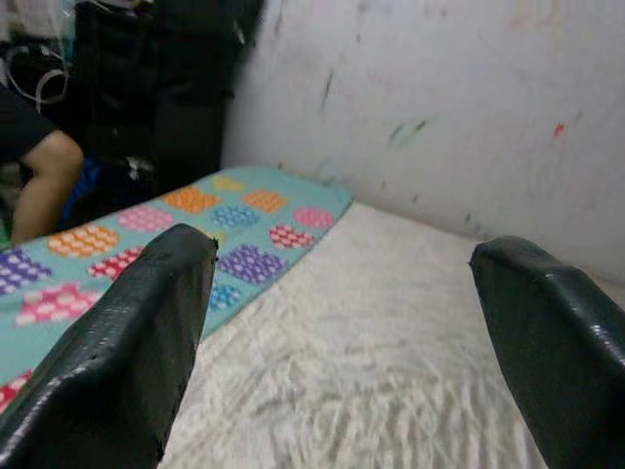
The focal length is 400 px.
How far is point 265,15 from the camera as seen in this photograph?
126.9cm

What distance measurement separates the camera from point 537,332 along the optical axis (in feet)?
0.249

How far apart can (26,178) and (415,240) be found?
1076 millimetres

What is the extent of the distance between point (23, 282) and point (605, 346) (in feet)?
2.670

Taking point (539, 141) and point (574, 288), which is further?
point (539, 141)

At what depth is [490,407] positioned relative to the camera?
0.614 metres

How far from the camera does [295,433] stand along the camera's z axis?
0.512m

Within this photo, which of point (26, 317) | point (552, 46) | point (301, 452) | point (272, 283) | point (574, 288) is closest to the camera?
point (574, 288)

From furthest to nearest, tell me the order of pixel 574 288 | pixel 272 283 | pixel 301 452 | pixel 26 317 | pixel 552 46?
pixel 552 46, pixel 272 283, pixel 26 317, pixel 301 452, pixel 574 288

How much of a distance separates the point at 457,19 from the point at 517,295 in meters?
1.189

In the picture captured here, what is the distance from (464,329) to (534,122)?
0.637 metres

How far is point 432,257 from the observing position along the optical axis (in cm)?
103.8

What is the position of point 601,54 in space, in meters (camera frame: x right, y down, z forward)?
(0.694, -0.428, 0.965)

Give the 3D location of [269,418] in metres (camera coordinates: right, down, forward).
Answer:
(-0.058, 0.246, 0.524)

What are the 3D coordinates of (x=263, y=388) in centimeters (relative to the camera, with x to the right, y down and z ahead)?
(-7.2, 22.3, 56.7)

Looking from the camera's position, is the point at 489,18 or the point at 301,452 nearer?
the point at 301,452

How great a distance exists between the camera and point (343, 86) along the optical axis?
4.079 feet

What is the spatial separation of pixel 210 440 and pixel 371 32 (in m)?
1.115

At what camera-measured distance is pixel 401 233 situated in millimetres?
1145

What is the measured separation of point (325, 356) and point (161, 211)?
0.574 meters

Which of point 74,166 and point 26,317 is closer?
point 26,317

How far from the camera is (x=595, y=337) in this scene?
62 millimetres

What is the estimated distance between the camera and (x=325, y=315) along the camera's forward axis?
0.745 meters
